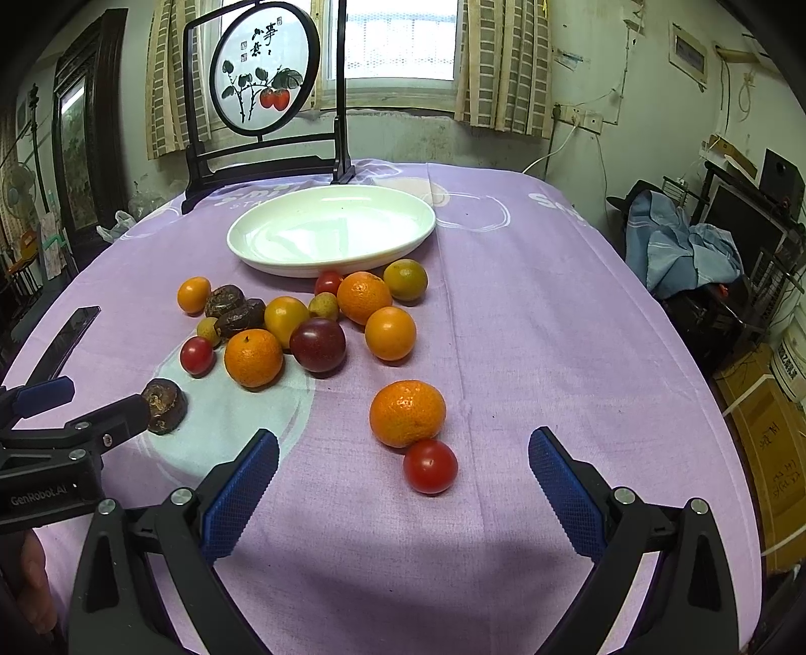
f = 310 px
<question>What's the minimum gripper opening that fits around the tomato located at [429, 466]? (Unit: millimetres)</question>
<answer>Roughly 28 millimetres</answer>
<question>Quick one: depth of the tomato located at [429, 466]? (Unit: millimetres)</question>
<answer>Roughly 148 millimetres</answer>
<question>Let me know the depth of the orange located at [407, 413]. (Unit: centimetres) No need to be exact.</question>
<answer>Roughly 16 centimetres</answer>
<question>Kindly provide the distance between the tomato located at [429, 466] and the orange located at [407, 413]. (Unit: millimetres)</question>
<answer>Roughly 30 millimetres</answer>
